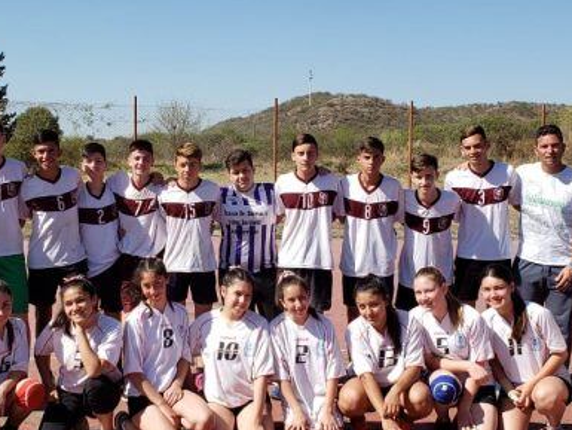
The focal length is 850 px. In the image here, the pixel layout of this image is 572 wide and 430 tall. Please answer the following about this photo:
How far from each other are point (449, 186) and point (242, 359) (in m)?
2.00

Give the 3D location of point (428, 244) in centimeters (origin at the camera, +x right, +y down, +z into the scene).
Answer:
(95, 20, 571)

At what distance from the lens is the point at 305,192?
5798mm

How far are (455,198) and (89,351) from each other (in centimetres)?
262

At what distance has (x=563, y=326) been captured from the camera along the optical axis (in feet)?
18.8

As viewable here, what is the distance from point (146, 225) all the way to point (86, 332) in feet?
4.00

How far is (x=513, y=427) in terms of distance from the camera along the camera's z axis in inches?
190

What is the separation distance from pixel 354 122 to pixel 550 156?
6409 centimetres

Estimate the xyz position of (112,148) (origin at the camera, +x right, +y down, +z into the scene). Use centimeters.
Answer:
(-599, -230, 2899)

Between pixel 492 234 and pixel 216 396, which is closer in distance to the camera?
pixel 216 396

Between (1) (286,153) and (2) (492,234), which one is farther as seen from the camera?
(1) (286,153)

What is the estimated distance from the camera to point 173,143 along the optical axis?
2546 centimetres

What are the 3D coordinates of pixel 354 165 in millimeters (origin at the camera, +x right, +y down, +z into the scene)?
(2358, -1704, 29654)

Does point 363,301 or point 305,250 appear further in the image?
point 305,250

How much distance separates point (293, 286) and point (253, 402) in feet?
2.25

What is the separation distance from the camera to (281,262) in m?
5.80

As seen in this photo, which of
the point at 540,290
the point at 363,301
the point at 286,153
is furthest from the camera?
the point at 286,153

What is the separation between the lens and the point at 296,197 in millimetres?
5791

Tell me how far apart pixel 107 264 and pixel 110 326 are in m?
0.96

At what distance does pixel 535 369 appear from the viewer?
4.96 metres

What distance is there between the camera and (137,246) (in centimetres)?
582

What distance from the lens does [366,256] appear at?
5.67 m

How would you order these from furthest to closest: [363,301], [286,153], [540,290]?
1. [286,153]
2. [540,290]
3. [363,301]
